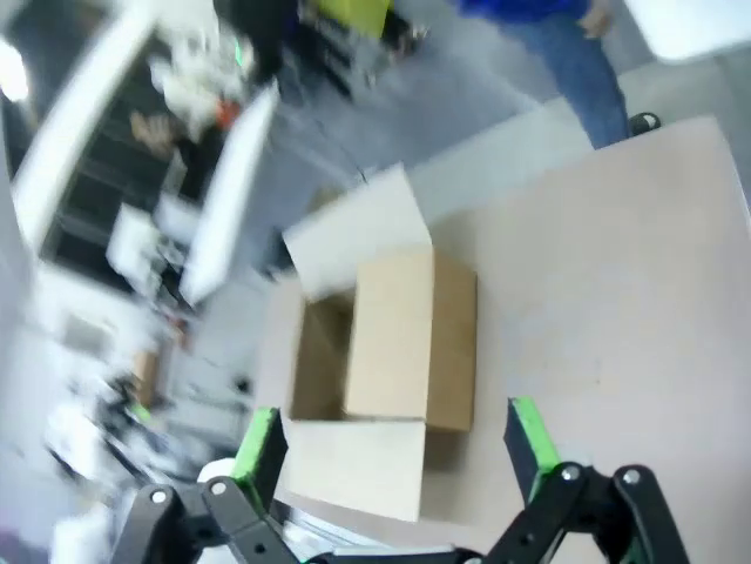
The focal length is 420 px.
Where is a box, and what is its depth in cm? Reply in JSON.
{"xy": [394, 342], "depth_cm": 58.0}
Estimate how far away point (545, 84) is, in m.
1.769
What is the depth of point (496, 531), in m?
0.487
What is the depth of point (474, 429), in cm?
57.5
